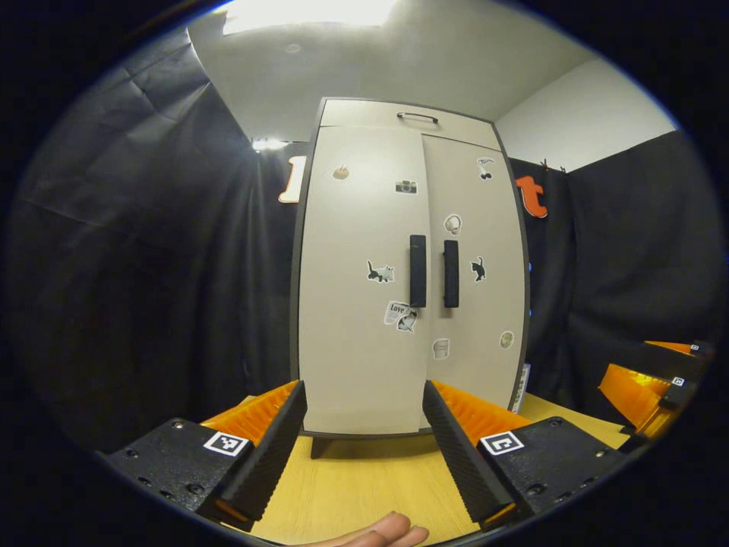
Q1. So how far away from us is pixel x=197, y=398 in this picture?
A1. 54 cm

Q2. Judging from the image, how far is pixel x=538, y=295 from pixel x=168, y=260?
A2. 151 cm

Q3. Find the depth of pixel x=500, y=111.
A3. 141 cm

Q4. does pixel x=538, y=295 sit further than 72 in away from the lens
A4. no

